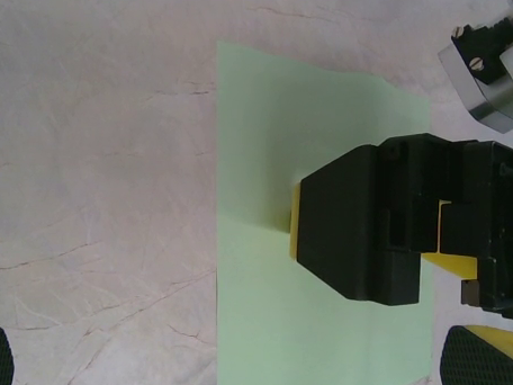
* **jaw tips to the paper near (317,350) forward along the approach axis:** 10.8 cm
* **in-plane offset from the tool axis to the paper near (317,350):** right by 5.2 cm, then down by 11.5 cm
